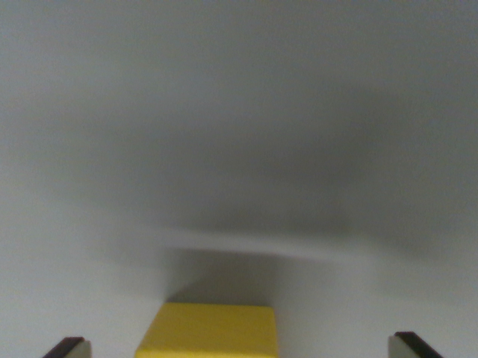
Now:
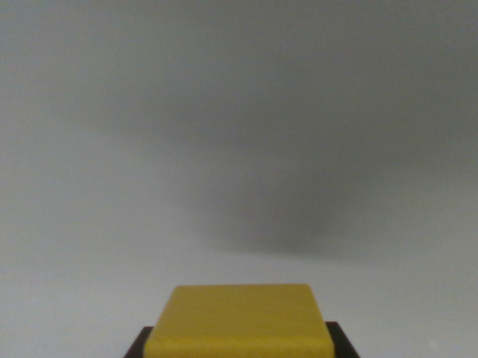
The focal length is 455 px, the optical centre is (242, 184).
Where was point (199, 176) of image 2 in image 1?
[160, 168]
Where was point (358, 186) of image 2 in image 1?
[354, 180]
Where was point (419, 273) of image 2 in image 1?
[427, 287]
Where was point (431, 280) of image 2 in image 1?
[442, 295]
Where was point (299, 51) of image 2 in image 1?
[282, 16]
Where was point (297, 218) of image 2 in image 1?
[280, 220]
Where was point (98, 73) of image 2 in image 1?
[36, 41]
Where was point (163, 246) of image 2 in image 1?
[117, 253]
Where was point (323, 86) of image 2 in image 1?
[310, 59]
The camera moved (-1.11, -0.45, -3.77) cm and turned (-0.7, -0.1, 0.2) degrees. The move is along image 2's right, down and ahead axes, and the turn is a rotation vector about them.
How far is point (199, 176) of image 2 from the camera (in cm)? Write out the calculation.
Match in image 1: (160, 168)
Lens distortion: small
With the camera's turn undone = (160, 168) rotated by (0.7, 0.1, -0.2) degrees = (161, 163)
Parallax in x = 161 − 199 = -38 px
Pixels from centre = 161 − 242 = -81 px
Depth = (focal length × move right − pixels from centre × move ahead) ÷ parallax = (455 × (-1.11) − (-81) × (-3.77)) ÷ (-38) = (-505.05 − 305.37) ÷ (-38) = -810.42 ÷ (-38) = 21.3 cm
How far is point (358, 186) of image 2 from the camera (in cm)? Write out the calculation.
Match in image 1: (354, 180)
Lens distortion: small
With the camera's turn undone = (354, 180) rotated by (0.7, 0.1, -0.2) degrees = (355, 174)
Parallax in y = 174 − 186 = -12 px
Pixels from centre = 174 − 184 = -10 px
Depth = (focal length × move down − pixels from centre × move ahead) ÷ parallax = (455 × (-0.45) − (-10) × (-3.77)) ÷ (-12) = (-204.75 − 37.7) ÷ (-12) = -242.45 ÷ (-12) = 20.2 cm
